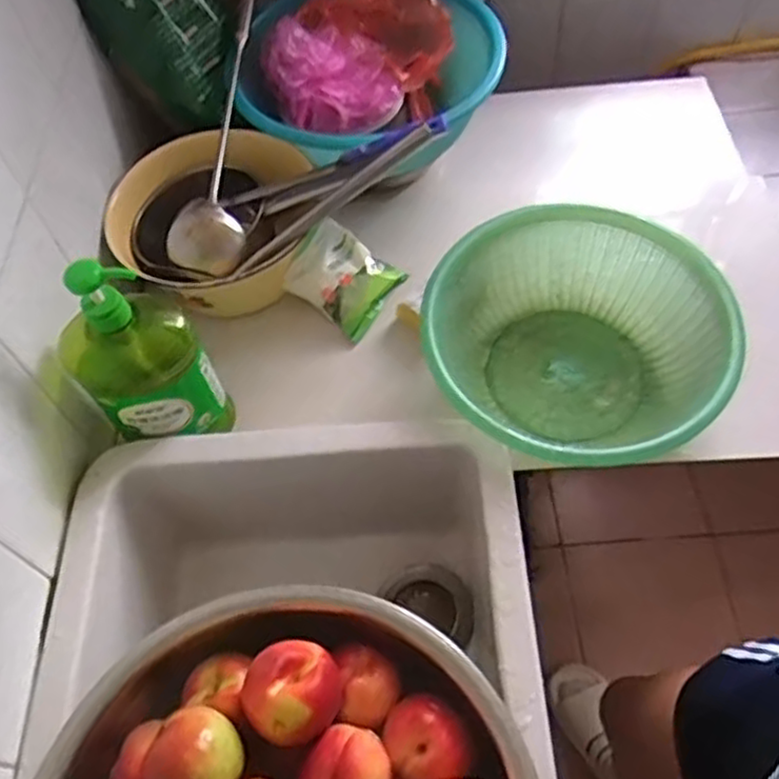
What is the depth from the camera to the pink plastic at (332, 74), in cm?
91.1
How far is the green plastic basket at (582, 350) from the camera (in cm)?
74.9
